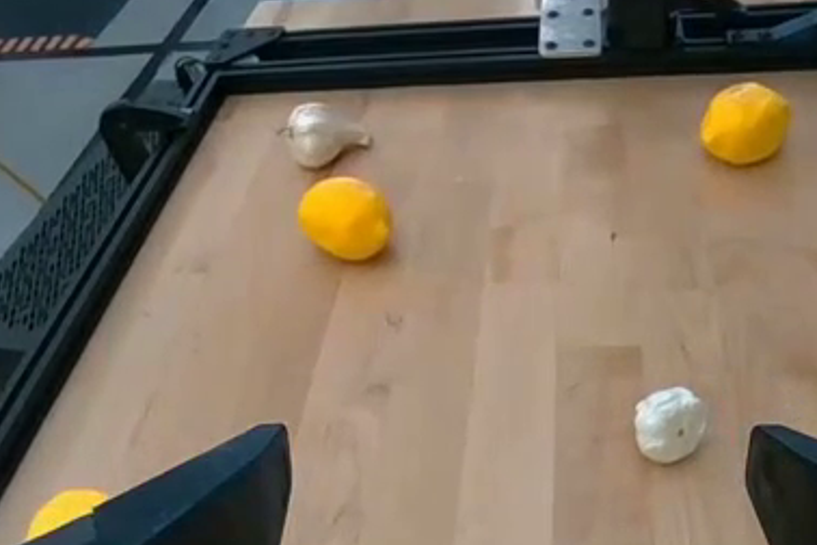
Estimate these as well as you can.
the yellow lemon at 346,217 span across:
6 cm
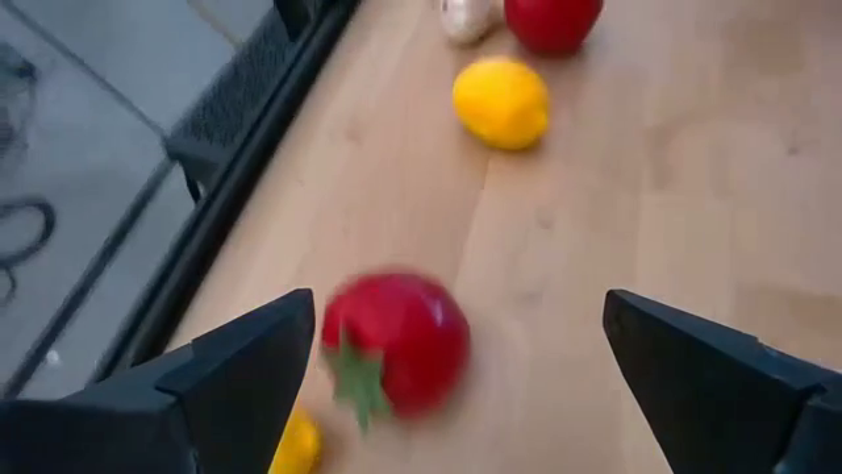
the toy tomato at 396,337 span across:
6 cm
